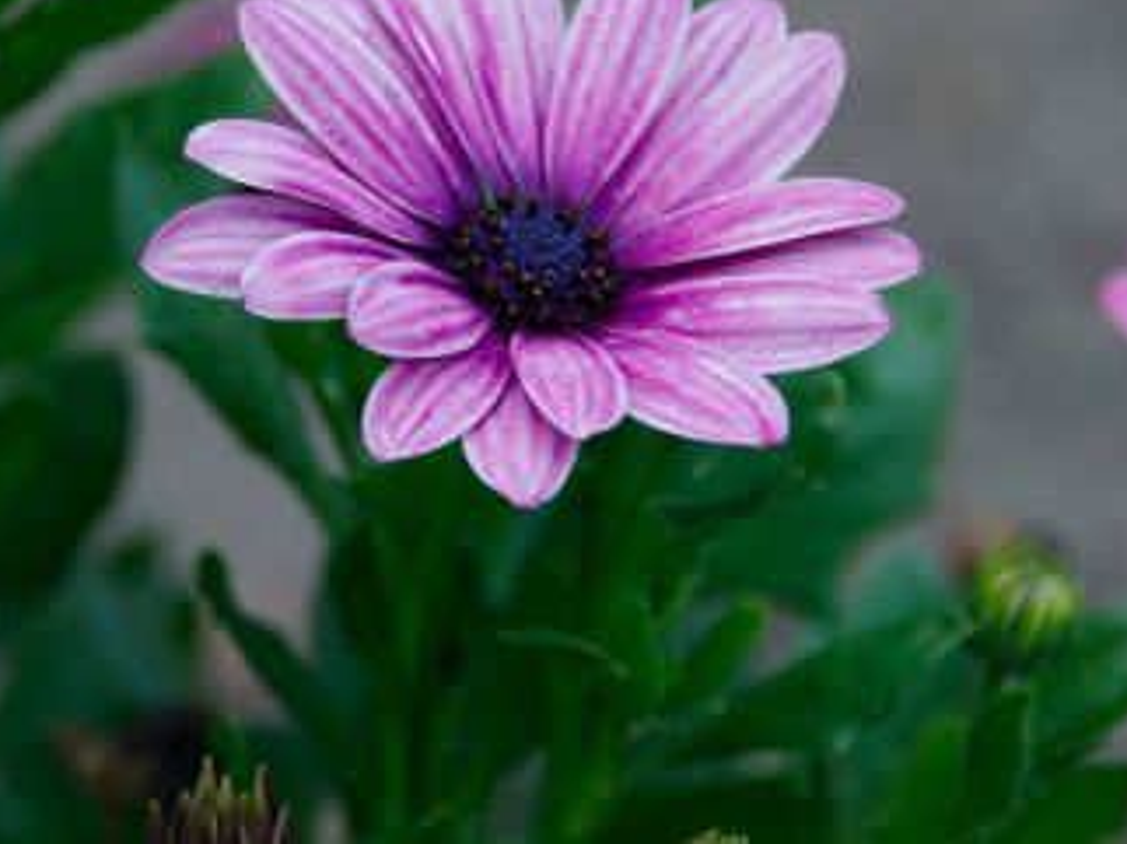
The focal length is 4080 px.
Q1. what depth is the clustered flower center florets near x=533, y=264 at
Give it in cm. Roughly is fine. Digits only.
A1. 31

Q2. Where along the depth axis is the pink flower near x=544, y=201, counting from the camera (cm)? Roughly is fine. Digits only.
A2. 32

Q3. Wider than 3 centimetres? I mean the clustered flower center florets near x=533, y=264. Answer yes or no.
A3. No

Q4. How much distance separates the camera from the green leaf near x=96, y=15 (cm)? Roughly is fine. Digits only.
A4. 34

